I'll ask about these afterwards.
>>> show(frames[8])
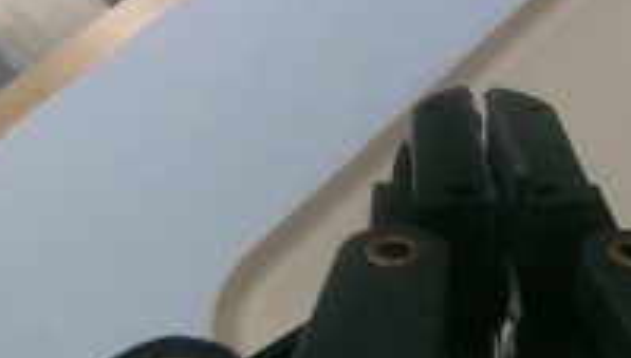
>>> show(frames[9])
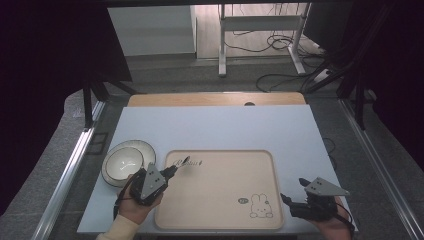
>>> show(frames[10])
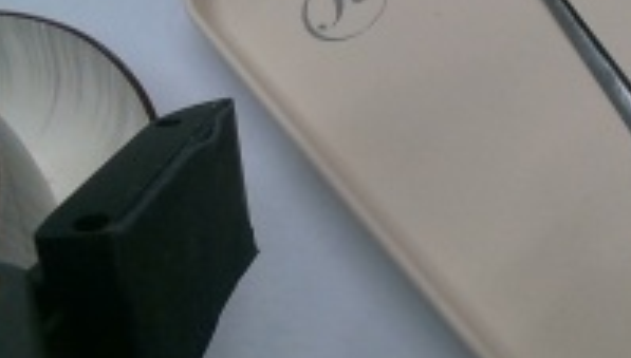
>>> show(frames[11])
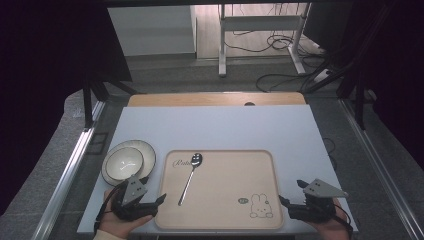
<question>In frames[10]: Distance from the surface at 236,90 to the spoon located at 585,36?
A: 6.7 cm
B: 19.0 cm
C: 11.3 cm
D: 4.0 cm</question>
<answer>C</answer>
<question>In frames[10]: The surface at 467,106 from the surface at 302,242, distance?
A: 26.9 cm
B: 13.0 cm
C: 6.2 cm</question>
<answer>C</answer>
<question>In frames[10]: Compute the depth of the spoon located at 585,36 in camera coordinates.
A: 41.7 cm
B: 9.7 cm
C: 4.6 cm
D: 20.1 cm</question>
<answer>D</answer>
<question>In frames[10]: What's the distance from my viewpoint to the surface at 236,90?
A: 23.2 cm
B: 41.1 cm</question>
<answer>A</answer>
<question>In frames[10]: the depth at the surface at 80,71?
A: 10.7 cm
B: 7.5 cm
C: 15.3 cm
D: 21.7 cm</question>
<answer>D</answer>
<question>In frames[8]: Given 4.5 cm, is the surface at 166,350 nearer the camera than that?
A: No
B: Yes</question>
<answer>A</answer>
